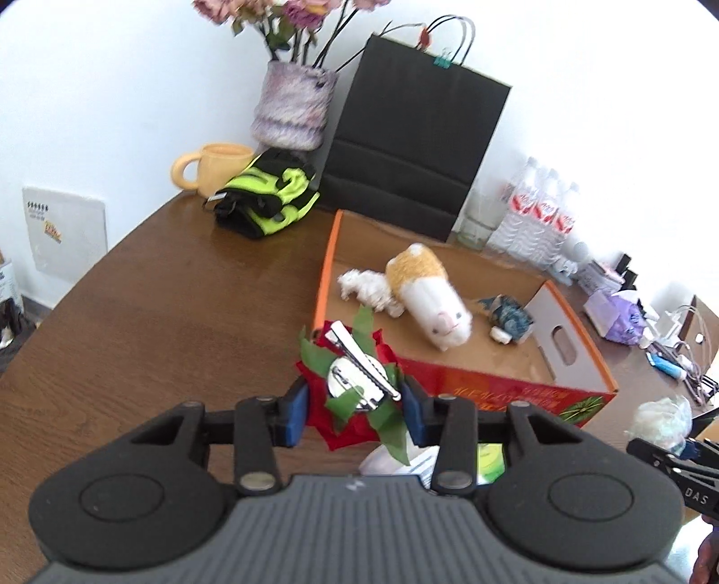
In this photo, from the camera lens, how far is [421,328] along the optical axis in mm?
351

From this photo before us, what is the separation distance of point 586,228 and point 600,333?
0.30 metres

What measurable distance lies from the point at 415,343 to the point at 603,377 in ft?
0.75

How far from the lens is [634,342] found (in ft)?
1.77

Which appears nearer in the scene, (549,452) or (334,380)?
(549,452)

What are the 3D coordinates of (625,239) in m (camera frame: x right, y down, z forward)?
(0.735, -0.170, 0.694)

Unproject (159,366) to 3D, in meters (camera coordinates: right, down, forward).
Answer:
(-0.162, 0.054, 0.238)

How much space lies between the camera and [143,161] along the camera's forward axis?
0.62 meters

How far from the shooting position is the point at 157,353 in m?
0.25

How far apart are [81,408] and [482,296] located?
1.626 feet

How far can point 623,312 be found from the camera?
518mm

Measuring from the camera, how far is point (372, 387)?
0.429ft

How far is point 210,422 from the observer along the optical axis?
9.1 centimetres

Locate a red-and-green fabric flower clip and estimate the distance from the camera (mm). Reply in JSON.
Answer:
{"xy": [354, 382], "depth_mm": 132}

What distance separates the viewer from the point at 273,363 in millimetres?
282

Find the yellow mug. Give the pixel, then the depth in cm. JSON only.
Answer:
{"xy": [210, 168], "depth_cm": 46.9}

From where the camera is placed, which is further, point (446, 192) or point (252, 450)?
point (446, 192)

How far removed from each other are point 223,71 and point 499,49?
21.71 inches

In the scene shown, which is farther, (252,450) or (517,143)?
(517,143)
